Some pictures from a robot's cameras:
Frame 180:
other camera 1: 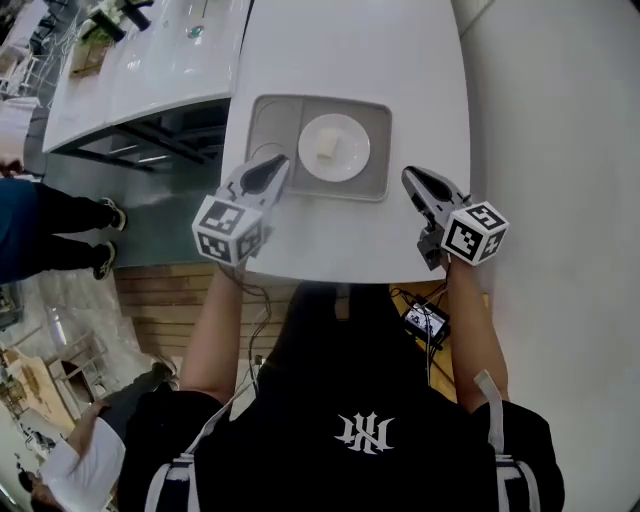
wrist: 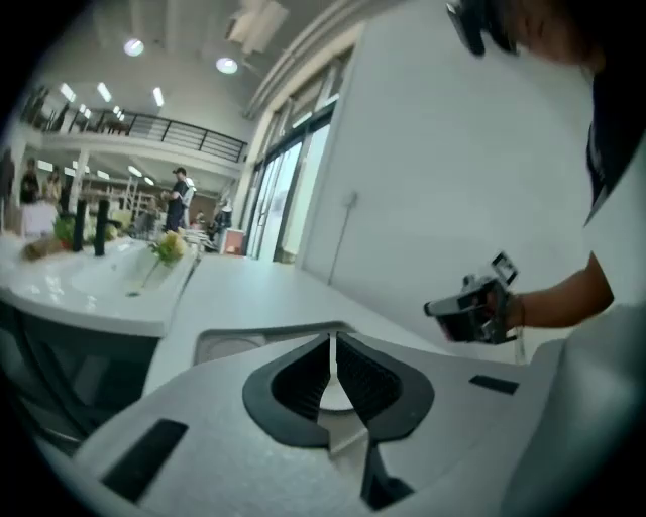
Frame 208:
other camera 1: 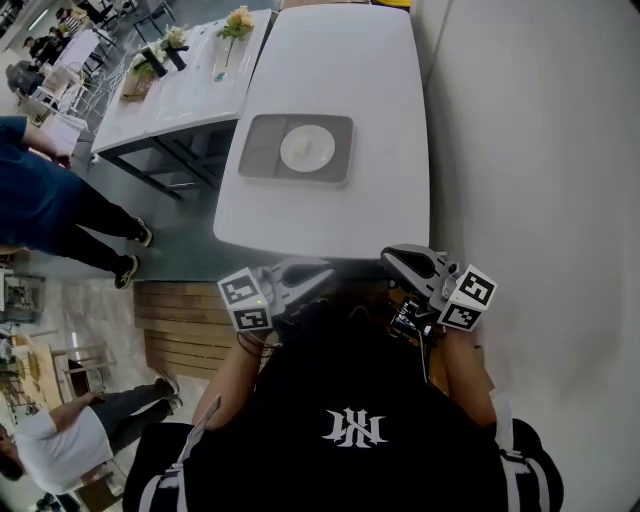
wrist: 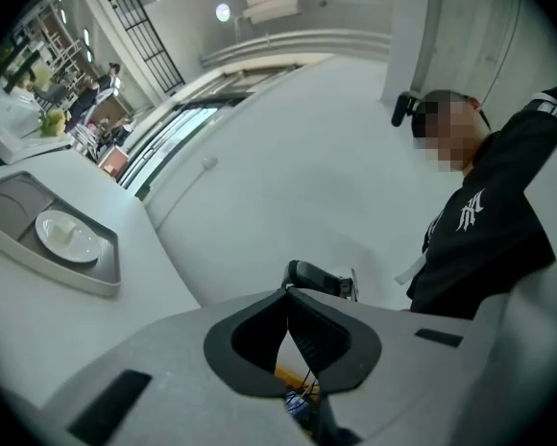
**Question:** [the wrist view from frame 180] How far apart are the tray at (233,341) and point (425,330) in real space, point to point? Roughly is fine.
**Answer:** About 67 cm

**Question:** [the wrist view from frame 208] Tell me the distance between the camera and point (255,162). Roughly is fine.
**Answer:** About 78 cm

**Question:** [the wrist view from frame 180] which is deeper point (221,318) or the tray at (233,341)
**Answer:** Point (221,318)

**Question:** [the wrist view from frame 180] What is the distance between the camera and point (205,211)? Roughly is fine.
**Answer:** About 404 cm

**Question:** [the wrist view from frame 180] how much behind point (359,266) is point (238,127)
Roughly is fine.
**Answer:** About 309 cm

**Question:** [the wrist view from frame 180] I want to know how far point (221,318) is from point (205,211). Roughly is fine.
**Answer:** About 548 cm

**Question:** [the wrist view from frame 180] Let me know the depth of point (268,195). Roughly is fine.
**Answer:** About 260 cm

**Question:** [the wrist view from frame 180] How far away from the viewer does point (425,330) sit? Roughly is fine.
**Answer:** About 53 cm

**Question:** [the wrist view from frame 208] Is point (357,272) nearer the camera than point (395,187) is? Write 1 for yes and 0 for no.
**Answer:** 1

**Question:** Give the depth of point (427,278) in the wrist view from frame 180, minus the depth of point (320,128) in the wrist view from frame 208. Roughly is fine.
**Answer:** -23 cm

